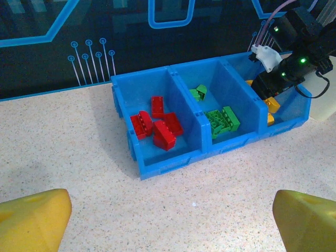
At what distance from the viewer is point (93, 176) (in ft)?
1.480

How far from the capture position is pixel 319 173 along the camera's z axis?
49.9 centimetres

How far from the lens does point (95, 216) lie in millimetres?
402

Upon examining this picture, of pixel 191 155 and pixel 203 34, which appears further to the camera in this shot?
pixel 203 34

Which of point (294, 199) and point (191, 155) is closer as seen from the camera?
point (294, 199)

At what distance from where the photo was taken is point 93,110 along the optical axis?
0.563m

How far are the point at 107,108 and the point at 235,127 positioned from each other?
35.4 centimetres

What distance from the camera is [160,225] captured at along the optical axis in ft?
1.319

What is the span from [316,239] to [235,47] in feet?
2.521

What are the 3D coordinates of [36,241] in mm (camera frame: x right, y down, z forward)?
(-47, 41, 72)

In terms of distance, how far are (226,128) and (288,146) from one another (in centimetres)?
17.9

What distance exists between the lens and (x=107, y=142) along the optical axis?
1.658ft

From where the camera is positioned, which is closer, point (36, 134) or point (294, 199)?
point (294, 199)

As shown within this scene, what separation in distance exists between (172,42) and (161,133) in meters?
0.327

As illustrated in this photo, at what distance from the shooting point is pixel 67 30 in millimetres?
501

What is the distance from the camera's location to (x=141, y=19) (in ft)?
1.786

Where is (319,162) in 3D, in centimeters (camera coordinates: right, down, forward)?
(39.0, 9.3, 52.0)
